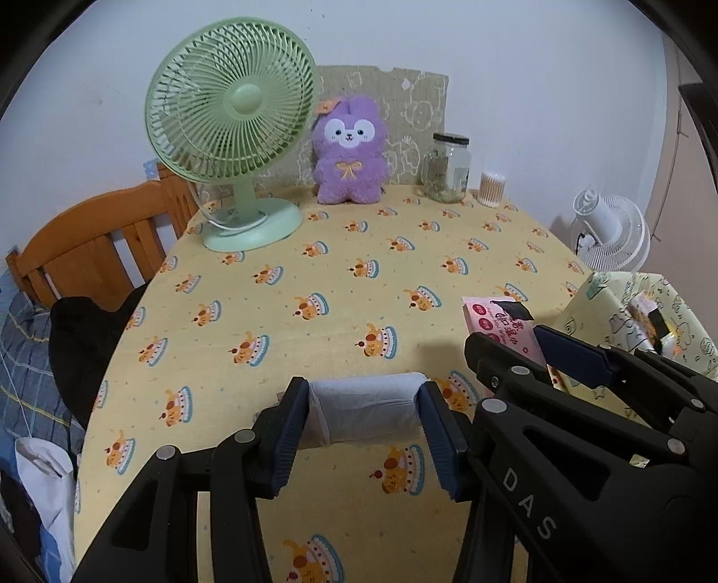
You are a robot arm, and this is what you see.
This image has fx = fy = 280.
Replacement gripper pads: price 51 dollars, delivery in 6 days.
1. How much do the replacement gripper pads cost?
51 dollars
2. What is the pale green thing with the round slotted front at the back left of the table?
an electric fan
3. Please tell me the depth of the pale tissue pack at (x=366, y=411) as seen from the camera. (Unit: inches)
4 inches
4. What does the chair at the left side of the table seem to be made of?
It seems to be made of wood.
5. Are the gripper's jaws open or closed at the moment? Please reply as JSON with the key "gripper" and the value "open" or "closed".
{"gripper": "open"}
